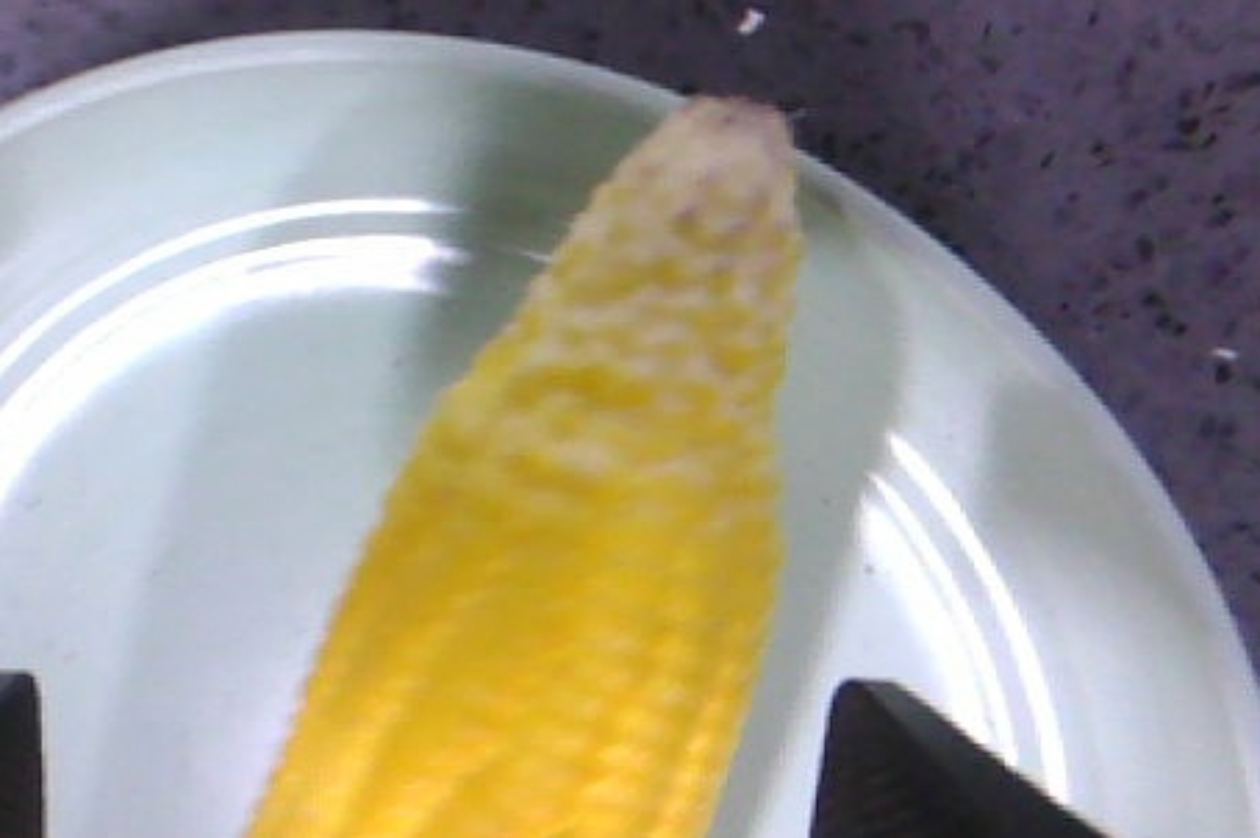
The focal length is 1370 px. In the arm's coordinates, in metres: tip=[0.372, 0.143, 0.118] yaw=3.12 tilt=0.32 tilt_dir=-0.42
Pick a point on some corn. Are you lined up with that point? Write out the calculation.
Corn: pixel (550, 672)
Where the gripper would land: (449, 763)
Offset right in the picture ≈ 0.009 m
Offset up in the picture ≈ 0.008 m
Picture right, in the arm's axes = (cos(yaw), sin(yaw)) = (cos(3.12), sin(3.12)) = (-1.000, 0.022)
Picture up, in the arm's axes = (-sin(yaw), cos(yaw)) = (-0.022, -1.000)
Move = offset right × picture right + offset up × picture up = 0.009 × (-1.000, 0.022) + 0.008 × (-0.022, -1.000) = (-0.009, -0.008) m
New position = tip + move = (0.372, 0.143) + (-0.009, -0.008) = (0.363, 0.135) m
Distance to move = √((-0.009)² + (-0.008)²) = 0.012 m
Lined up (within 0.02 m)? 0.012 < 0.02, so yes
